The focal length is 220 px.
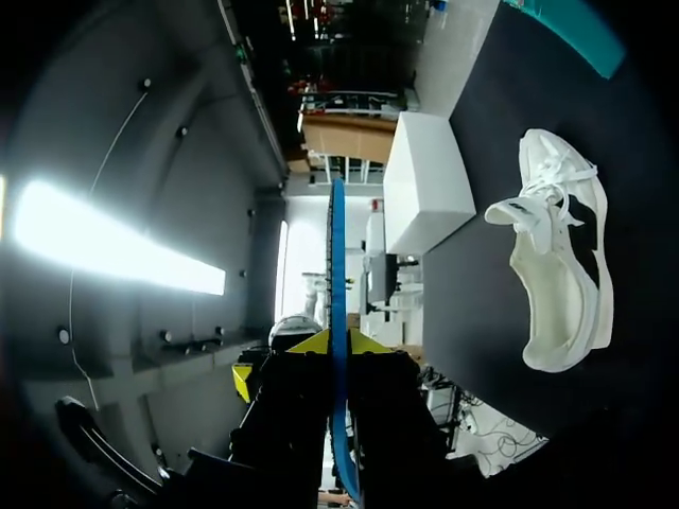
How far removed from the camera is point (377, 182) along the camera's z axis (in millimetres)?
4845

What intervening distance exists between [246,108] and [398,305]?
160.47 inches

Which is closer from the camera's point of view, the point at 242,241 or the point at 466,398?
the point at 466,398

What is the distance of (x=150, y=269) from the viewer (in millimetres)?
1207

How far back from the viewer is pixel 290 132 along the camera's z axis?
4.333 m

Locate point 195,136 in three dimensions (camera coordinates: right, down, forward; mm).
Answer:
(-1974, -1546, 2290)

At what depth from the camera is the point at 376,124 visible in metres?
2.984

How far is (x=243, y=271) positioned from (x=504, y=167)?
15.725 ft

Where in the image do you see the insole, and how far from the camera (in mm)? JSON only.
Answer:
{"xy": [337, 319], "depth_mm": 78}

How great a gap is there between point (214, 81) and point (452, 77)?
2.862m

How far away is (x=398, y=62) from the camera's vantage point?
2786mm

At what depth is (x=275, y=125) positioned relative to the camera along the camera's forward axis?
12.778ft

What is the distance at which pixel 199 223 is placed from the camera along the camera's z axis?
2.850 meters

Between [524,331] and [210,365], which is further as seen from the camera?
[210,365]

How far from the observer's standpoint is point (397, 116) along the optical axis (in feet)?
9.703

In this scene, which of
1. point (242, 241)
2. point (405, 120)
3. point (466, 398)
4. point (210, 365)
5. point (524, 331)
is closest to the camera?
point (524, 331)

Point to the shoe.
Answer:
(562, 266)

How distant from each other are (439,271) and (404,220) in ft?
0.737

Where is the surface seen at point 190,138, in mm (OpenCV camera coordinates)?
(-1984, -1471, 2194)
